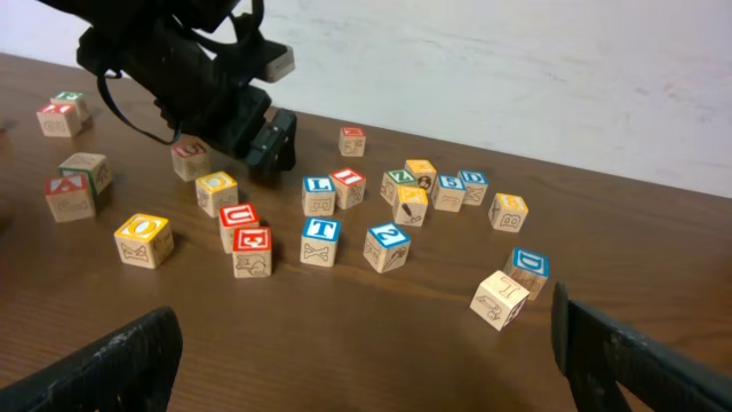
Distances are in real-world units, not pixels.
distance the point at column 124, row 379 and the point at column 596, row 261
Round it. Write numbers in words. Forty-four centimetres.
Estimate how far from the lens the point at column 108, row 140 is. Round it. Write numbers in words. Forty-five centimetres.
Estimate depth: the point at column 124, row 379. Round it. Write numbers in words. Seven centimetres.
